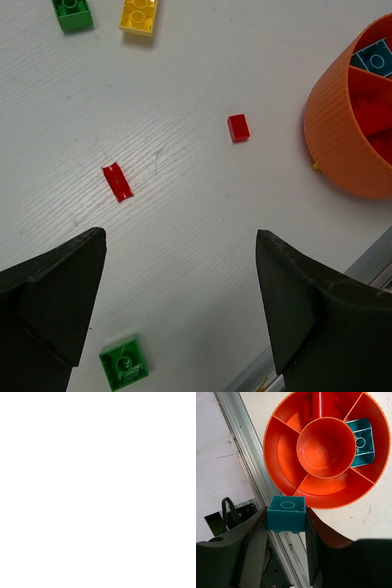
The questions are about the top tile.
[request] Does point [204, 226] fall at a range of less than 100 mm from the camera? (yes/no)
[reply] No
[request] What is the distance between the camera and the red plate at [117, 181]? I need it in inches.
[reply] Approximately 11.5 in
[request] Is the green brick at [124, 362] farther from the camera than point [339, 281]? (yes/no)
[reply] Yes
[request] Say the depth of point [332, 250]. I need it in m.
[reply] Approximately 0.321 m
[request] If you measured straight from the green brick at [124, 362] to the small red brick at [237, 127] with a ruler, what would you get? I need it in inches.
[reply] Approximately 9.3 in
